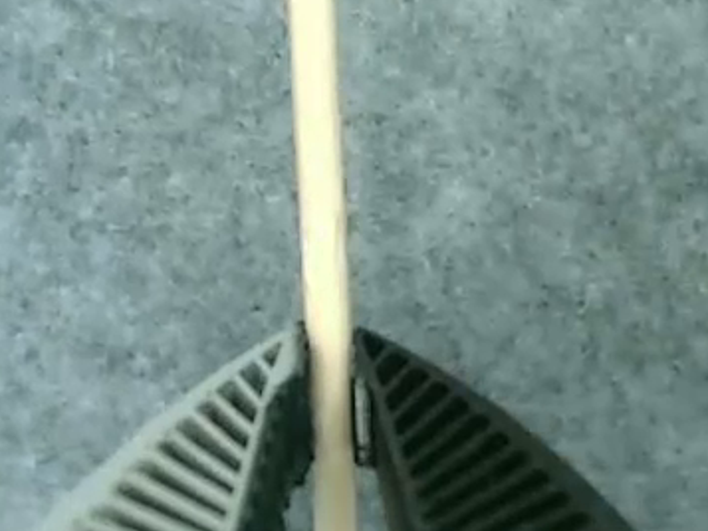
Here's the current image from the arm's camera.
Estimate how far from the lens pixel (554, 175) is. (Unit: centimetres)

About 14.5 centimetres.

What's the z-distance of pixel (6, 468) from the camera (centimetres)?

About 13.2 centimetres.

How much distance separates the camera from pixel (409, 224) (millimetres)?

About 141 millimetres.

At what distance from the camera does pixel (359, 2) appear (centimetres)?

About 14.5 centimetres.

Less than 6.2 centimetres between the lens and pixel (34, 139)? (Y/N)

N.

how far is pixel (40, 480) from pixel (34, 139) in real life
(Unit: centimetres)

About 5.0 centimetres.

